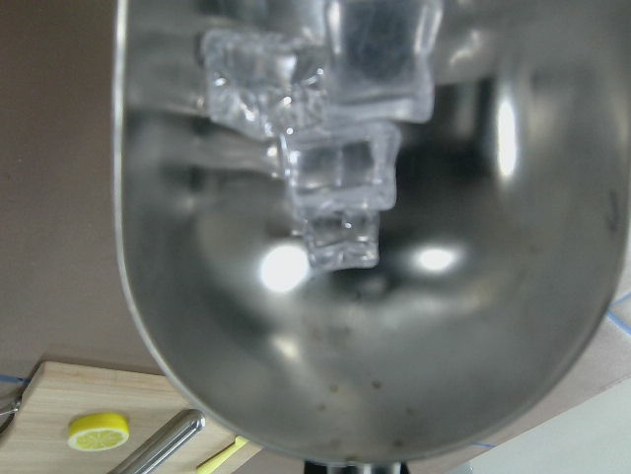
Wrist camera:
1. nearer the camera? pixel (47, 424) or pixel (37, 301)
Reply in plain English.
Weighing pixel (47, 424) against pixel (37, 301) for camera distance, the nearer is pixel (37, 301).
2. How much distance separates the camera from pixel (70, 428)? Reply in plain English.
Pixel (70, 428) lies at roughly 47.2 centimetres from the camera.
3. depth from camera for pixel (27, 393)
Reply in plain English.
Relative to the camera, pixel (27, 393) sits at a depth of 42.9 centimetres.
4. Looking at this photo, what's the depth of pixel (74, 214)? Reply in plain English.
Along the camera's viewing axis, pixel (74, 214) is 31.0 centimetres out.
